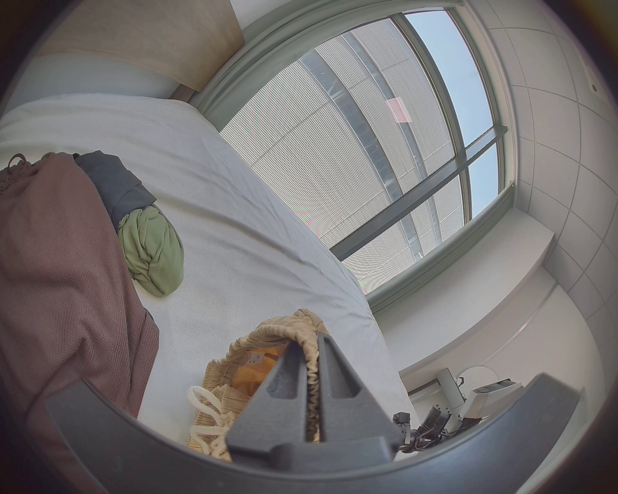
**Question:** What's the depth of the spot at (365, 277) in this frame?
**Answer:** 179.4 cm

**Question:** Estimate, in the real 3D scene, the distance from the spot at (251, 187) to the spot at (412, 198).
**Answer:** 135.0 cm

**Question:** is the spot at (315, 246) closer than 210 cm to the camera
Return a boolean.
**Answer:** True

